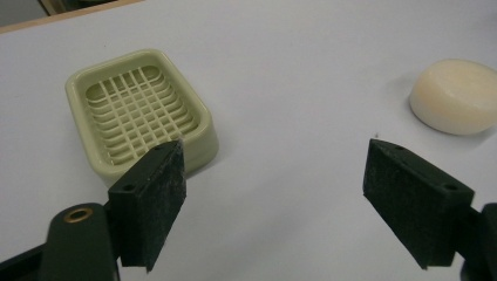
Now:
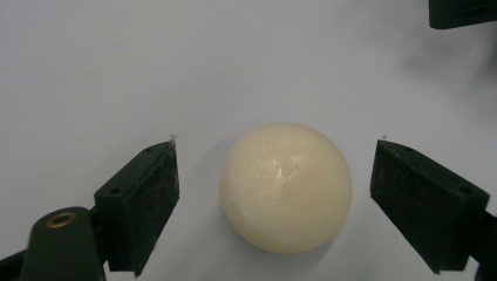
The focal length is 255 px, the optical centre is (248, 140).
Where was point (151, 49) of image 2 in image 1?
[340, 24]
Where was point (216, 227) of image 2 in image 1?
[402, 116]
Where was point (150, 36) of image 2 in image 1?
[338, 17]
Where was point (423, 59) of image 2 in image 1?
out of view
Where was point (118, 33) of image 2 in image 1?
[316, 13]
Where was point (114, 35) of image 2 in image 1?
[313, 13]
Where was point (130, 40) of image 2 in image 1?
[325, 17]
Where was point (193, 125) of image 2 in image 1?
[377, 66]
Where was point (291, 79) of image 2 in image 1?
[443, 54]
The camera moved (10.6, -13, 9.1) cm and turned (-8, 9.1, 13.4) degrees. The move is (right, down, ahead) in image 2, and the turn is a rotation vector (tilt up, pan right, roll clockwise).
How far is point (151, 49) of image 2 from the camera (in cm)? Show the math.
In image 1: (340, 24)
Lens distortion: small
With the camera's turn undone = (340, 24) rotated by (8, -9.1, -13.4) degrees = (268, -32)
Parallax in x = 268 - 151 = 117 px
Pixels from centre = 268 - 248 = 20 px
Depth = (focal length · move right - pixels from centre · move ahead) / parallax = (255 · 10.6 - 20 · 9.1) / 117 = (2703 - 182) / 117 = 2521 / 117 = 21.5 cm
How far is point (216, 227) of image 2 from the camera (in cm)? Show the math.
In image 1: (402, 116)
Lens distortion: small
With the camera's turn undone = (402, 116) rotated by (8, -9.1, -13.4) degrees = (342, 54)
Parallax in y = 54 - 227 = -173 px
Pixels from centre = 54 - 140 = -86 px
Depth = (focal length · move down - pixels from centre · move ahead) / parallax = (255 · (-13) - (-86) · 9.1) / (-173) = (-3315 - (-782.6)) / (-173) = -2532.4 / (-173) = 14.6 cm
